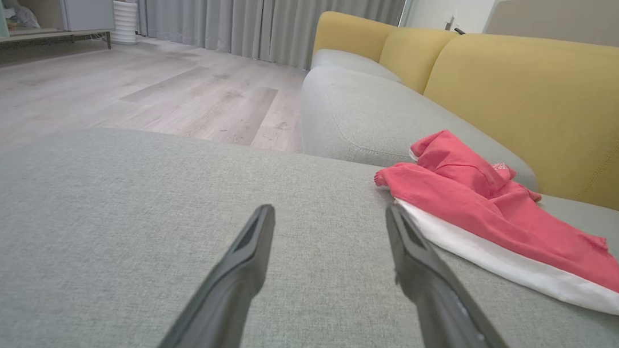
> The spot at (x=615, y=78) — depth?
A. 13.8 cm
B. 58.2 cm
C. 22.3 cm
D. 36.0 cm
B. 58.2 cm
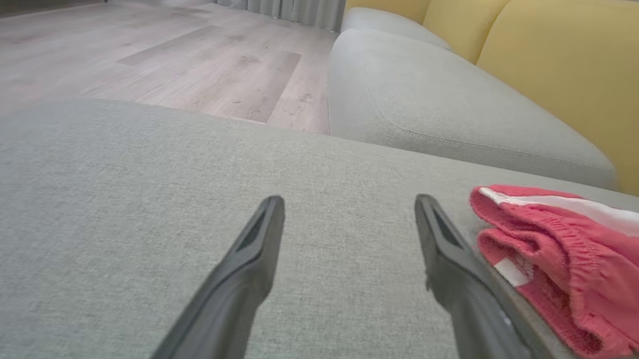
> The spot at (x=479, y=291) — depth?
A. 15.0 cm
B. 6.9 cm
B. 6.9 cm
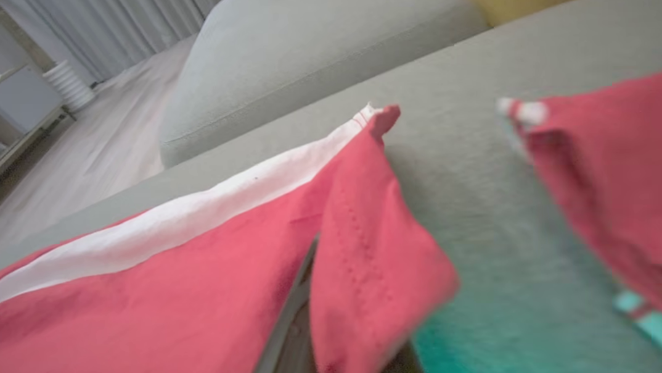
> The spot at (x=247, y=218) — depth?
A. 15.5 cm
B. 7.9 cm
A. 15.5 cm
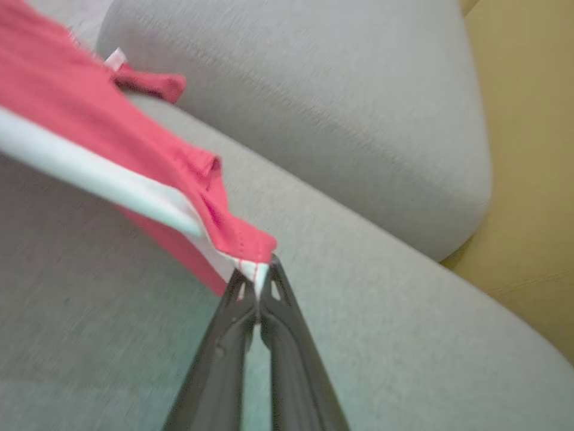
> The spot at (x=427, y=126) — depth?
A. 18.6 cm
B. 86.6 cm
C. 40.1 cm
C. 40.1 cm
